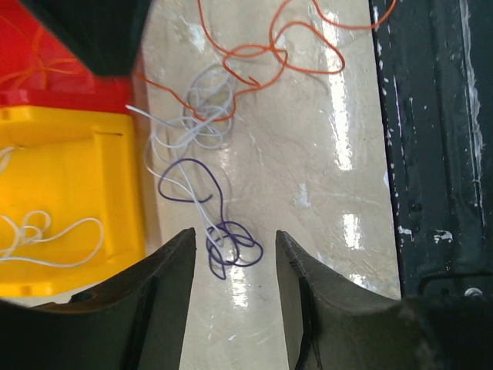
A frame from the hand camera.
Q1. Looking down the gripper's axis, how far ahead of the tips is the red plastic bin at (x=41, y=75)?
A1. 16.7 cm.

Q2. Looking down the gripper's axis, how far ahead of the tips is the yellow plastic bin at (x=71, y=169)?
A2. 10.9 cm.

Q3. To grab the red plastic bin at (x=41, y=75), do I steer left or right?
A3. Left.

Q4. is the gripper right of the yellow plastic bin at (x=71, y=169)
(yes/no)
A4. Yes.

